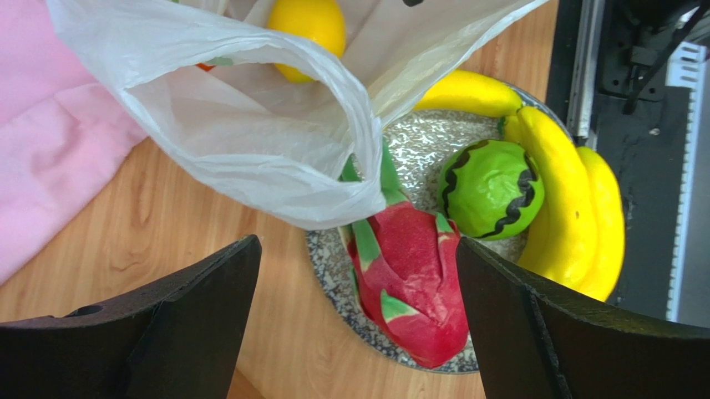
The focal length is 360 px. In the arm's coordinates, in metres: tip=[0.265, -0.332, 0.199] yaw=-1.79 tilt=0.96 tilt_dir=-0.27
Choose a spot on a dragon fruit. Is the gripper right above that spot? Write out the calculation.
Dragon fruit: pixel (412, 282)
Where the gripper would land: (347, 241)
Gap right in the picture: about 0.043 m
Gap up in the picture: about -0.025 m
Picture right, in the arm's axes = (cos(yaw), sin(yaw)) = (cos(-1.79), sin(-1.79)) = (-0.217, -0.976)
Picture up, in the arm's axes = (-sin(yaw), cos(yaw)) = (0.976, -0.217)
Move = gap right * picture right + gap up * picture up = 0.043 * (-0.217, -0.976) + (-0.025) * (0.976, -0.217) = (-0.034, -0.037) m
Target = tip + move = (0.265, -0.332) + (-0.034, -0.037) = (0.231, -0.369) m
Distance to move = sqrt((-0.034)^2 + (-0.037)^2) = 0.050 m
Lined up (within 0.02 m)? 0.050 >= 0.02, so no
